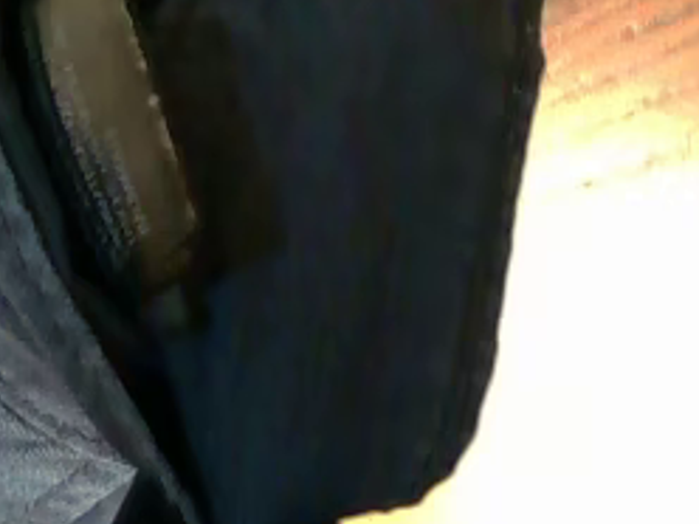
Prompt: If I'm looking through this camera, how far away is the point at (497,390)?
Response: 236 mm

Prompt: Estimate the true distance between the point at (584,18) and the point at (596,178).
Response: 35 mm

Prompt: Is the point at (596,178) less than 90 mm from the camera?
Response: No

Prompt: Give the depth of the point at (610,46) relative to the camera.
Response: 192 mm

Prompt: The point at (587,373) is how far from the camera?
Response: 226 mm

Prompt: Compute the depth of the point at (551,412) in camera coordinates.
Response: 234 mm

Prompt: depth from camera for the point at (621,331)
Response: 218 mm

